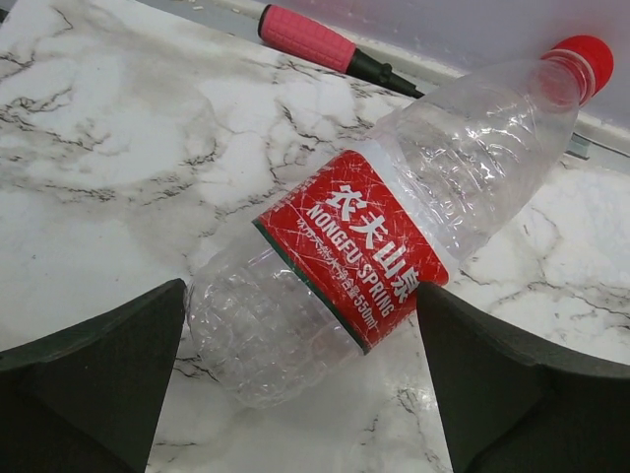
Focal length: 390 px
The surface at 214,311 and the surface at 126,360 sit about 3.7 cm from each other.
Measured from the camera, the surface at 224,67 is 20.7 cm away.
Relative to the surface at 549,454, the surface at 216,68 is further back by 13.8 cm.
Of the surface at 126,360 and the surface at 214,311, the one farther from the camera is the surface at 214,311.
